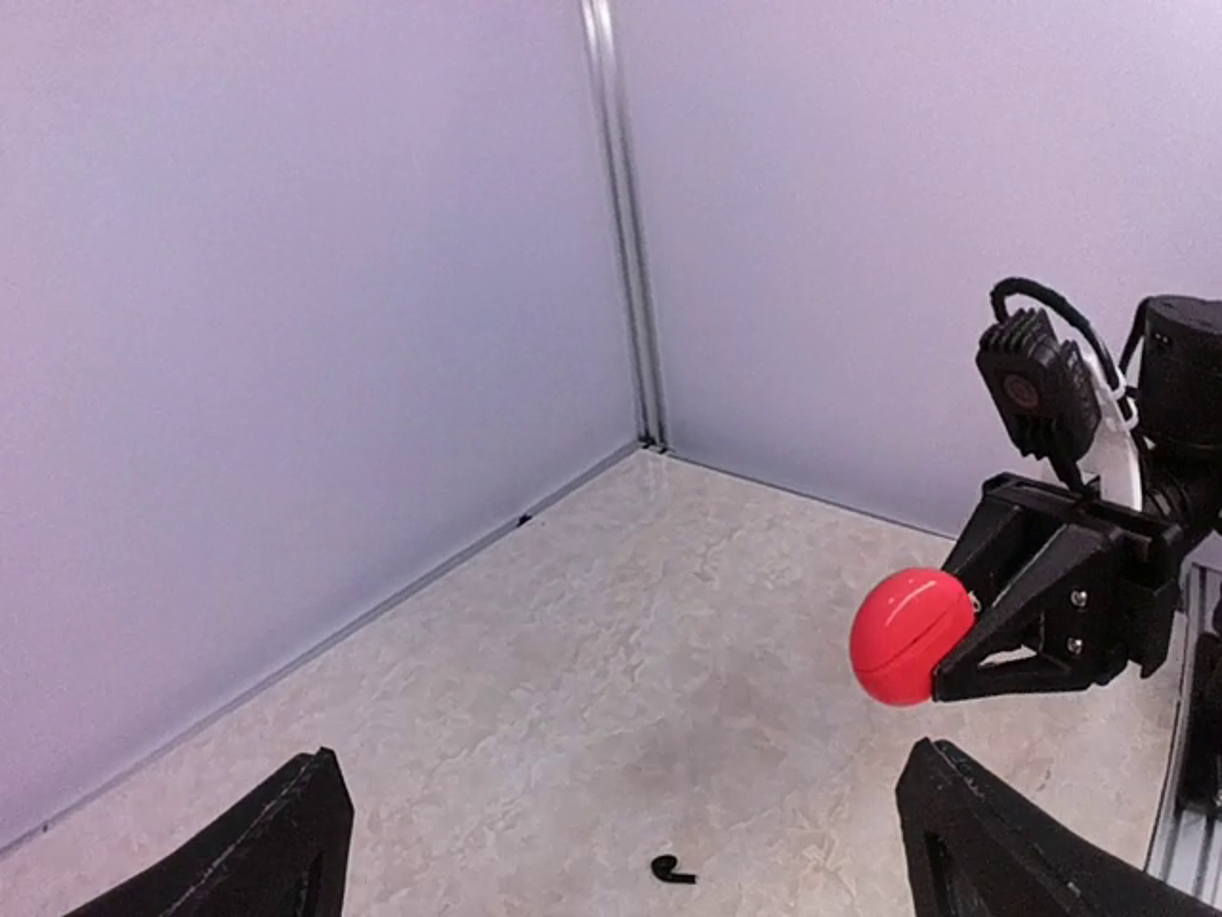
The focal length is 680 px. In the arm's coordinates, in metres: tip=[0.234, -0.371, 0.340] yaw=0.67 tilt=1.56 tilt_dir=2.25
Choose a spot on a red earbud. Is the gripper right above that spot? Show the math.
Red earbud: at (913, 616)
Spot straight below the gripper: below the image
Offset right in the image ≈ 0.093 m
Offset up in the image ≈ 0.098 m
Image right, in the arm's axes = (cos(yaw), sin(yaw)) = (cos(0.67), sin(0.67)) = (0.784, 0.621)
Image up, in the arm's axes = (-sin(yaw), cos(yaw)) = (-0.621, 0.784)
Move = offset right * image right + offset up * image up = 0.093 * (0.784, 0.621) + 0.098 * (-0.621, 0.784) = (0.012, 0.135) m
Goal = tip + move = (0.234, -0.371) + (0.012, 0.135) = (0.246, -0.236) m
Distance to move = sqrt(0.012^2 + 0.135^2) = 0.136 m
Lined up (within 0.02 m)? 0.136 >= 0.02, so no
